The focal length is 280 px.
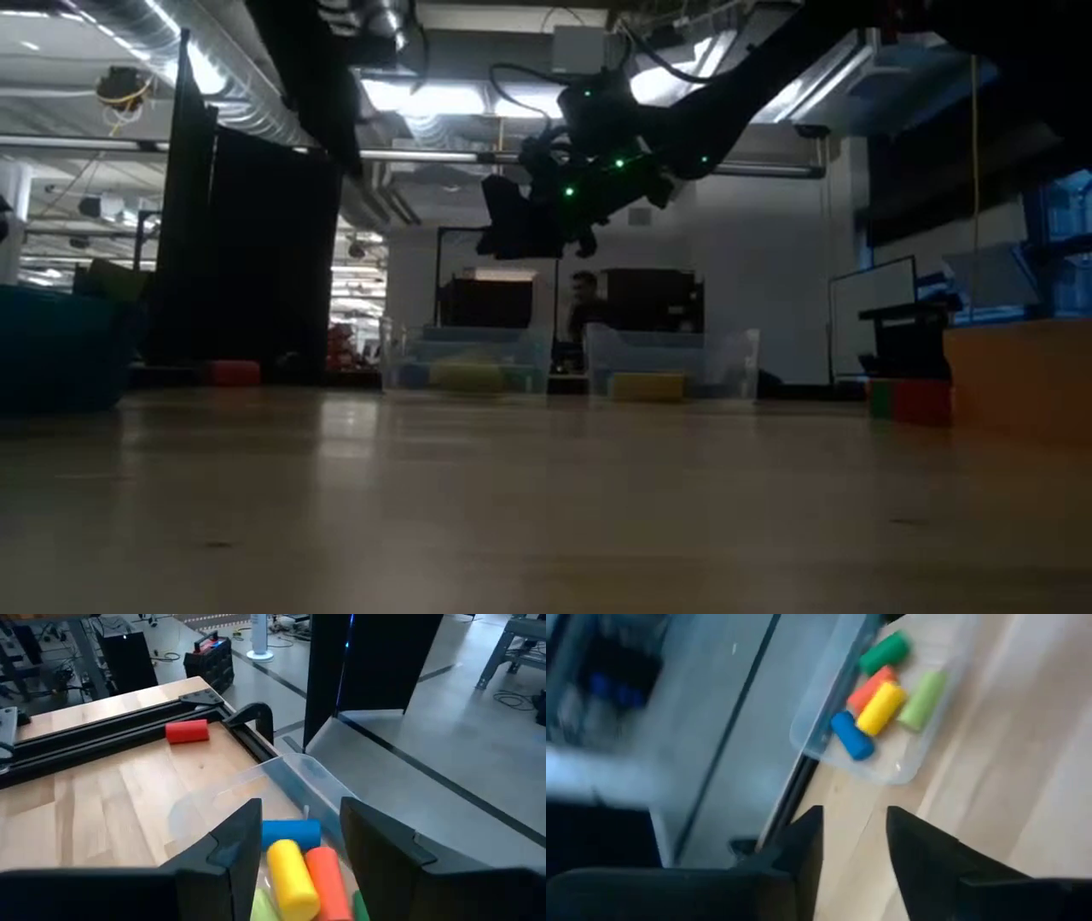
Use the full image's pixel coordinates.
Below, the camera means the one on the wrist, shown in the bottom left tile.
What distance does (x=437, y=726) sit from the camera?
6.716ft

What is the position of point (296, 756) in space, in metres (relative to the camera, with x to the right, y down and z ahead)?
(0.024, -0.010, 0.264)

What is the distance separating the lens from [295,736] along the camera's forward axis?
188.1 centimetres

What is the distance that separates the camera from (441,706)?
226.9cm

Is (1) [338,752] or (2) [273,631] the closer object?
(1) [338,752]

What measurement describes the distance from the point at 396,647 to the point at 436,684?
3.340 feet

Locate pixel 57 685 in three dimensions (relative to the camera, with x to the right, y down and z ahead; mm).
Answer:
(-1525, -586, 1952)

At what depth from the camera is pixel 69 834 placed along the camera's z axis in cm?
29.7

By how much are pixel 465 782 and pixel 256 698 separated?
1.575m

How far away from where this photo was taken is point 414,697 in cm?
239.2

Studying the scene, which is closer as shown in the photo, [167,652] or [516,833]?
[516,833]

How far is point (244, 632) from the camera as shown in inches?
144.33

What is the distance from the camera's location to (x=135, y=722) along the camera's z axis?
17.33 inches

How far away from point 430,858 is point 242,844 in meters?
0.044

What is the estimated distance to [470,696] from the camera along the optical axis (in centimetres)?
239.2

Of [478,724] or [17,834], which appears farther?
[478,724]

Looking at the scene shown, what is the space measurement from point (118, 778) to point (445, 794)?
164.4 cm
